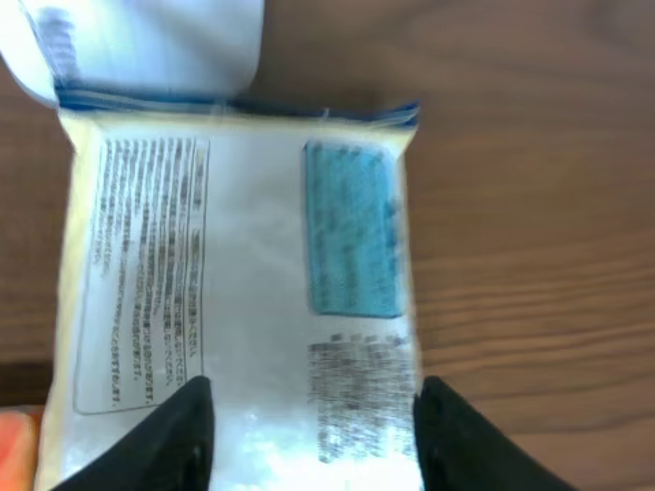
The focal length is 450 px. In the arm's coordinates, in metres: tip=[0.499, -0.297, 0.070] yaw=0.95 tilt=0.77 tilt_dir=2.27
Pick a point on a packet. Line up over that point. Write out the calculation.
Packet: pixel (239, 259)
Spot straight below the gripper: (279, 396)
Gap right in the picture ~ -0.013 m
Gap up in the picture ~ 0.040 m
Picture right, in the arm's axes = (cos(yaw), sin(yaw)) = (cos(0.95), sin(0.95)) = (0.582, 0.813)
Picture up, in the arm's axes = (-sin(yaw), cos(yaw)) = (-0.813, 0.582)
Move = gap right * picture right + gap up * picture up = -0.013 * (0.582, 0.813) + 0.040 * (-0.813, 0.582) = (-0.040, 0.013) m
Goal = tip + move = (0.499, -0.297) + (-0.040, 0.013) = (0.459, -0.284) m
Length of the move = sqrt((-0.040)**2 + 0.013**2) = 0.042 m
Lined up already (within 0.02 m)? 0.042 >= 0.02, so no
